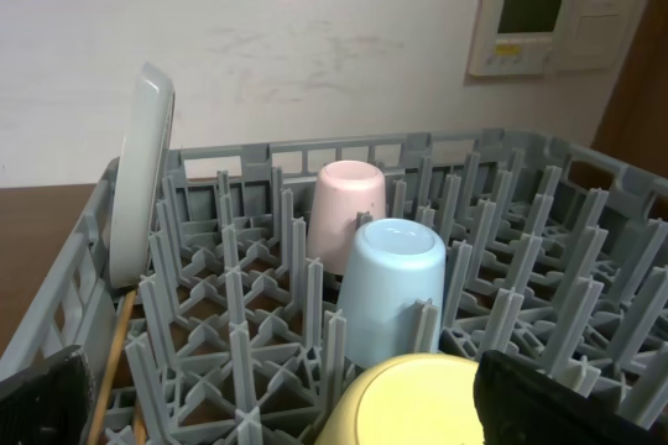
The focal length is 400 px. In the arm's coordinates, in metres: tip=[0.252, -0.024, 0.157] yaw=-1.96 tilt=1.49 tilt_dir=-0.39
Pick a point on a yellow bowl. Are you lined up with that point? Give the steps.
Yellow bowl: pixel (406, 403)
Spot straight below the gripper: below the picture
Error right in the picture ≈ 0.051 m
Error up in the picture ≈ 0.046 m
Picture right, in the arm's axes = (cos(yaw), sin(yaw)) = (cos(-1.96), sin(-1.96)) = (-0.379, -0.925)
Picture up, in the arm's axes = (-sin(yaw), cos(yaw)) = (0.925, -0.379)
Move = error right × picture right + error up × picture up = 0.051 × (-0.379, -0.925) + 0.046 × (0.925, -0.379) = (0.023, -0.065) m
New position = tip + move = (0.252, -0.024) + (0.023, -0.065) = (0.275, -0.089) m
Distance to move = √(0.023² + (-0.065)²) = 0.069 m
Lined up (within 0.02 m)? 0.069 ≥ 0.02, so no
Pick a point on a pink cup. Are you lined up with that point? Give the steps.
Pink cup: pixel (349, 186)
Spot straight below the gripper: below the picture
Error right in the picture ≈ 0.053 m
Error up in the picture ≈ 0.234 m
Picture right, in the arm's axes = (cos(yaw), sin(yaw)) = (cos(-1.96), sin(-1.96)) = (-0.379, -0.925)
Picture up, in the arm's axes = (-sin(yaw), cos(yaw)) = (0.925, -0.379)
Move = error right × picture right + error up × picture up = 0.053 × (-0.379, -0.925) + 0.234 × (0.925, -0.379) = (0.196, -0.138) m
New position = tip + move = (0.252, -0.024) + (0.196, -0.138) = (0.448, -0.162) m
Distance to move = √(0.196² + (-0.138)²) = 0.240 m
Lined up (within 0.02 m)? 0.240 ≥ 0.02, so no
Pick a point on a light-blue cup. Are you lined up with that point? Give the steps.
Light-blue cup: pixel (392, 278)
Spot straight below the gripper: below the picture
Error right in the picture ≈ 0.063 m
Error up in the picture ≈ 0.123 m
Picture right, in the arm's axes = (cos(yaw), sin(yaw)) = (cos(-1.96), sin(-1.96)) = (-0.379, -0.925)
Picture up, in the arm's axes = (-sin(yaw), cos(yaw)) = (0.925, -0.379)
Move = error right × picture right + error up × picture up = 0.063 × (-0.379, -0.925) + 0.123 × (0.925, -0.379) = (0.090, -0.105) m
New position = tip + move = (0.252, -0.024) + (0.090, -0.105) = (0.342, -0.129) m
Distance to move = √(0.090² + (-0.105)²) = 0.138 m
Lined up (within 0.02 m)? 0.138 ≥ 0.02, so no
